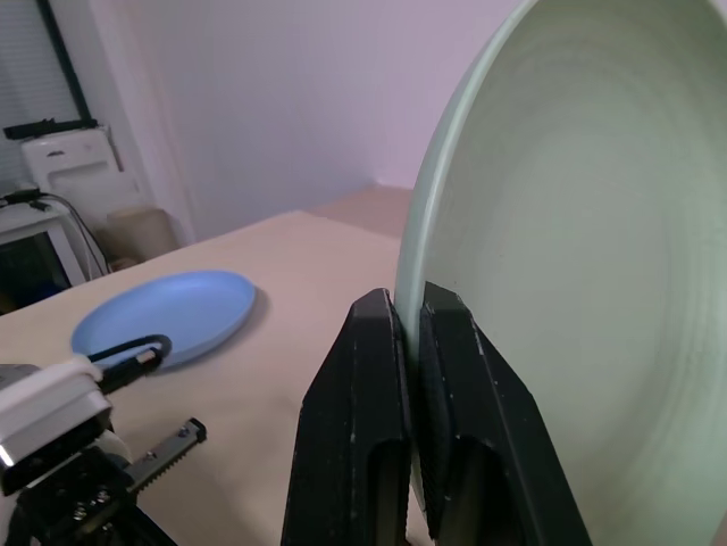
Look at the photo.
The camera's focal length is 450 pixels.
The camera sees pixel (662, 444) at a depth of 0.16 meters.
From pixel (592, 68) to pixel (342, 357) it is 0.12 meters.
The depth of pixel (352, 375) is 0.07 meters.
